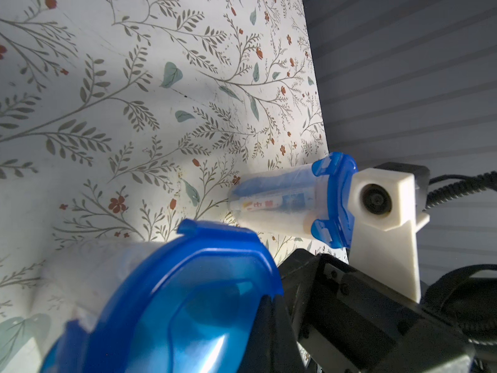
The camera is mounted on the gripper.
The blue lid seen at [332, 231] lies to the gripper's right.
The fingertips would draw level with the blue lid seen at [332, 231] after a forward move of 8.6 centimetres.
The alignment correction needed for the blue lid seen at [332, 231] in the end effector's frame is 5.7 centimetres right and 2.8 centimetres down.
